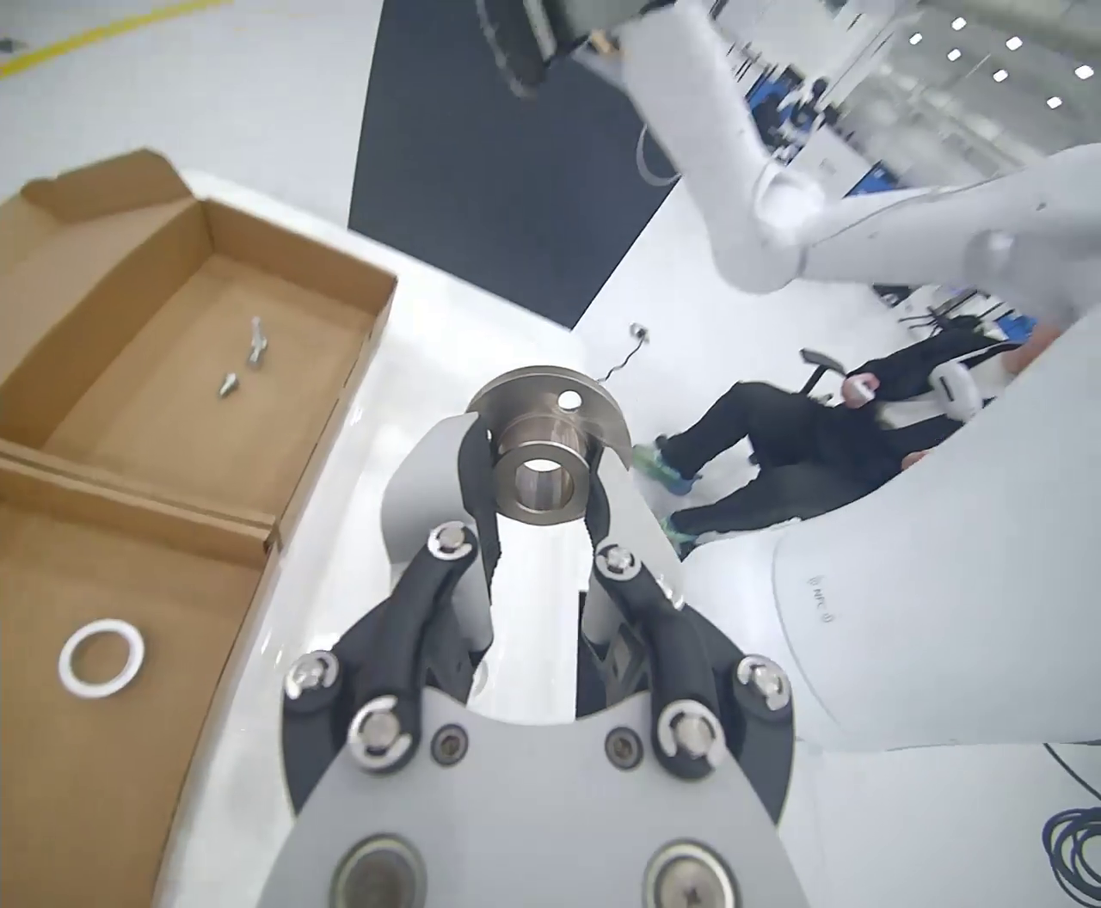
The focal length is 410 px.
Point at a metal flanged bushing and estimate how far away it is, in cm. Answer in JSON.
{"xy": [548, 417], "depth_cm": 12.0}
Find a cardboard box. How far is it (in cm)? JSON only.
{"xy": [147, 496], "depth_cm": 26.3}
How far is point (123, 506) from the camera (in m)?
0.26
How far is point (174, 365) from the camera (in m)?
0.37
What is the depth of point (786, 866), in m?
0.05
